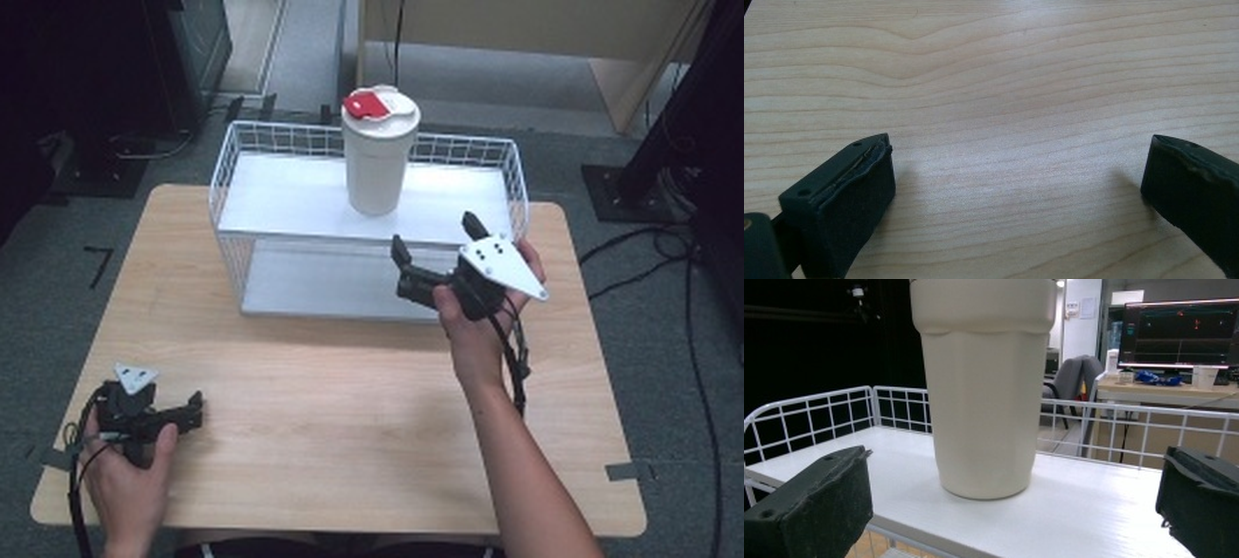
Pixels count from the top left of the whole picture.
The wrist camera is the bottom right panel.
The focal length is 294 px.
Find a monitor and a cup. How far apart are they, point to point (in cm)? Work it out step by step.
Monitor: pixel (1191, 332), depth ≈ 155.2 cm
Cup: pixel (984, 390), depth ≈ 16.7 cm
Gap in the image plane ≈ 121.0 cm
Depth gap = 155.2 - 16.7 = 138.5 cm
Distance = sqrt(gap in the image plane^2 + depth gap^2) = sqrt(121.0^2 + 138.5^2) = 183.9 cm
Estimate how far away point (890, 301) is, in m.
1.228
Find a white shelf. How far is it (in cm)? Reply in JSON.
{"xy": [1107, 534], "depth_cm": 16.2}
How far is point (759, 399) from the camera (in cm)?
97.3
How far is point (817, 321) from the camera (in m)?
1.124
